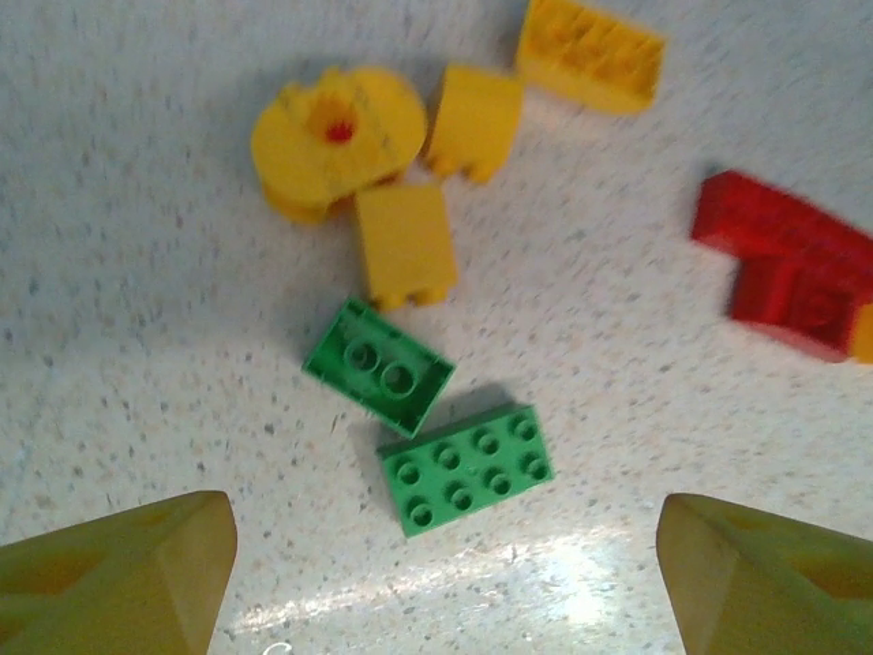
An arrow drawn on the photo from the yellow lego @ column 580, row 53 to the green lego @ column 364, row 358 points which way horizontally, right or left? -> left
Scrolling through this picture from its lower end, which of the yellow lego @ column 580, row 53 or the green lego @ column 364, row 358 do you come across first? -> the green lego
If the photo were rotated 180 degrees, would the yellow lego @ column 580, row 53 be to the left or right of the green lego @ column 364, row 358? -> left
